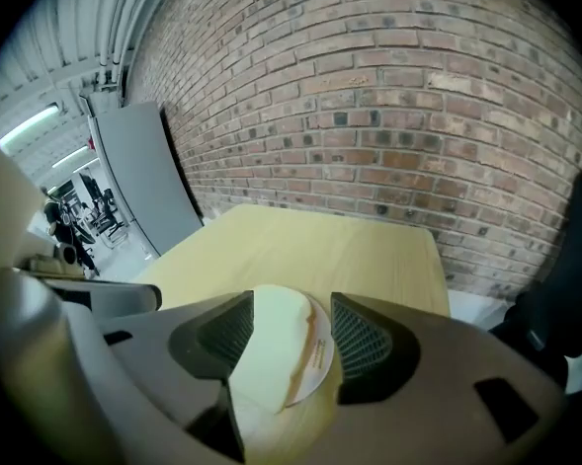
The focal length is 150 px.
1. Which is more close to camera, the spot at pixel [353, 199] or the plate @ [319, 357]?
The plate @ [319, 357].
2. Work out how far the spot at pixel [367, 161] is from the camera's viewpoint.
432 mm.
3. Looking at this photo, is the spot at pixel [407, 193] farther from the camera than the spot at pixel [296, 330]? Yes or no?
Yes.
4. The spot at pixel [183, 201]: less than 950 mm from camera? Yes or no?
No.
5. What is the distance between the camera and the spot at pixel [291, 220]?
415 mm.
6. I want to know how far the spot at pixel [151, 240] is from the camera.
1040 mm.
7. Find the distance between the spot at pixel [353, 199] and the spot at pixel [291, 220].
286 mm.
